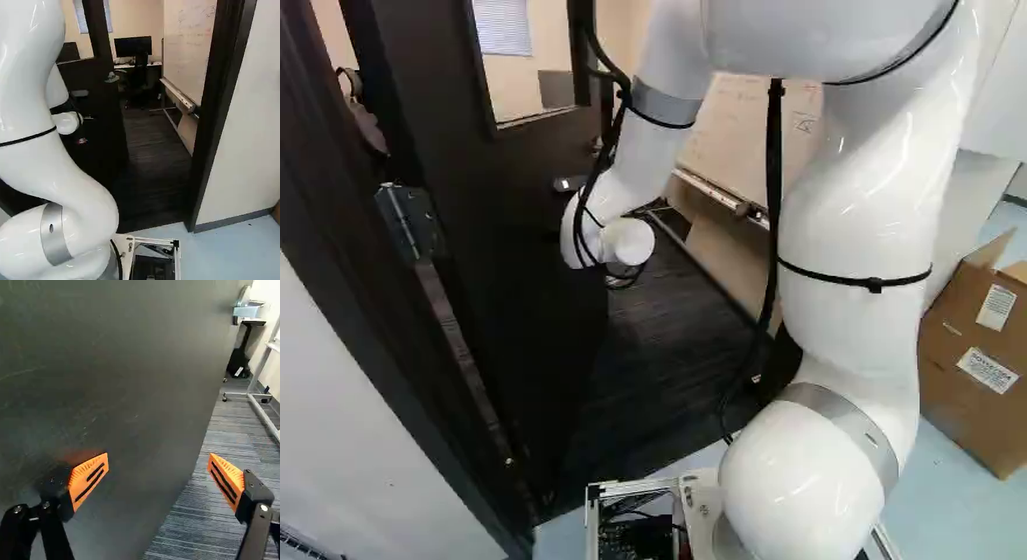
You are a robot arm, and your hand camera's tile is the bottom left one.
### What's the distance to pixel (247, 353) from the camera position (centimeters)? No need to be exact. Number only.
224

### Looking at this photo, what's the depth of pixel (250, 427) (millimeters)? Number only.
1321

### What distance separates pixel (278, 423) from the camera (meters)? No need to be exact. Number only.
1.31

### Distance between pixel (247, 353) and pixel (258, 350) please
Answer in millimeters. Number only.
337

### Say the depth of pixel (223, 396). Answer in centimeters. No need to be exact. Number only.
171

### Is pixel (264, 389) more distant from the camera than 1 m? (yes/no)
yes

